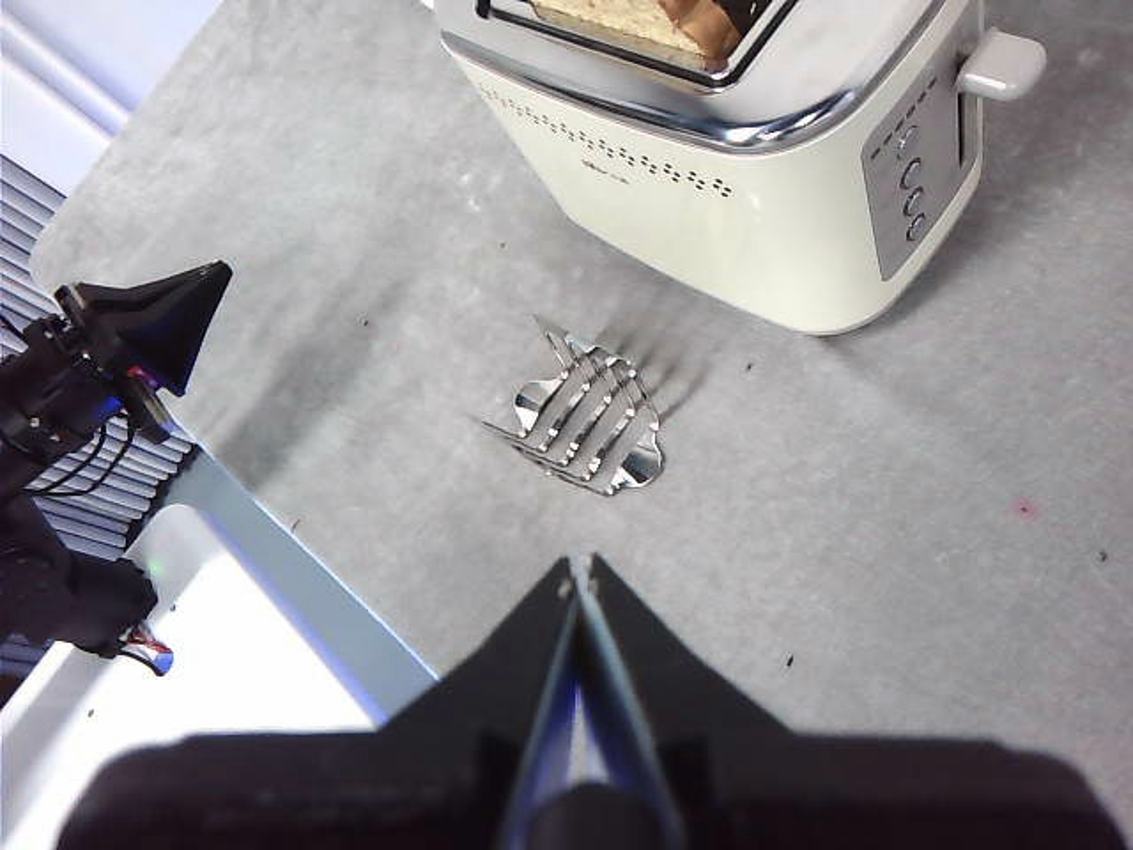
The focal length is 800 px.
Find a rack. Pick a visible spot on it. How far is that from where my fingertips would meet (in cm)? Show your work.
Where the fingertips would meet: at (586, 613), depth ≈ 12.3 cm
Rack: at (588, 417), depth ≈ 49.6 cm
Forward = object depth - fingertip depth = 49.6 - 12.3 = 37.3 cm
Right of the fingertips ≈ 0.4 cm
Down from the fingertips ≈ -3.3 cm
Straight-line distance = sqrt(forward^2 + right^2 + down^2) = sqrt(37.3^2 + 0.4^2 + (-3.3)^2) = 37.4 cm
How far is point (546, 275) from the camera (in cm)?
55.3
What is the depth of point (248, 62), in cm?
80.8
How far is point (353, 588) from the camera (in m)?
0.52
